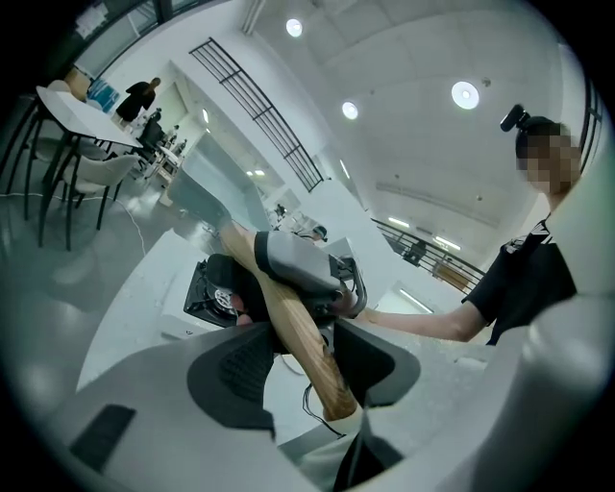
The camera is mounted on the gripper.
[request] Give me the range from the camera to pixel <379, 200>. Round it.
[reply] 23 feet from the camera.
[request] Is it pixel <276, 193> or pixel <392, 262> that's farther from the camera?
[reply] pixel <276, 193>
[request] I'd like the distance from the camera to pixel <173, 216>. Round it.
[reply] About 6 feet.
[request] At what distance from the camera does pixel <389, 146> appear? Round it.
[reply] Its depth is about 14 feet.
[request] Depth reading at pixel <285, 116>? Round it.
[reply] Its depth is about 12 feet.
[request] Let me know the depth of pixel <296, 153>. Round it.
[reply] 14 feet, roughly.
